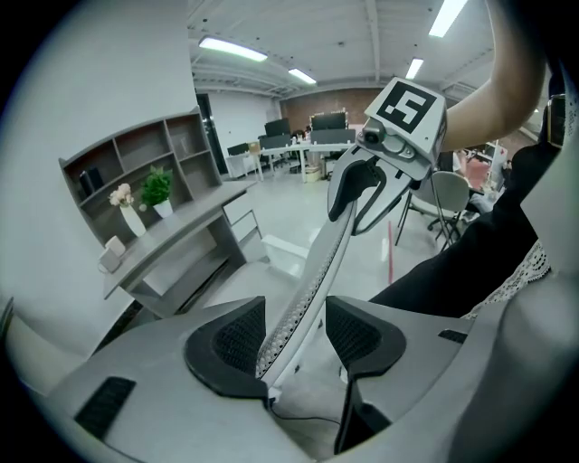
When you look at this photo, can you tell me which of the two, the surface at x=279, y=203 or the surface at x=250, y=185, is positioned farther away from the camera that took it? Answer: the surface at x=279, y=203
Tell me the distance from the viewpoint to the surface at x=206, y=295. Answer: 101.9cm
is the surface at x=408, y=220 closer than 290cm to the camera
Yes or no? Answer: yes
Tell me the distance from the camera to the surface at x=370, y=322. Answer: 4.9cm
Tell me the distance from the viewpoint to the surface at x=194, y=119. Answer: 67.0cm
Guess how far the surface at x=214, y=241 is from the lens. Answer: 107.9cm
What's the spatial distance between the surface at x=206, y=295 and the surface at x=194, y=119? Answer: 138.6cm
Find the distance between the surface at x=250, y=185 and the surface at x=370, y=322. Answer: 89.5cm
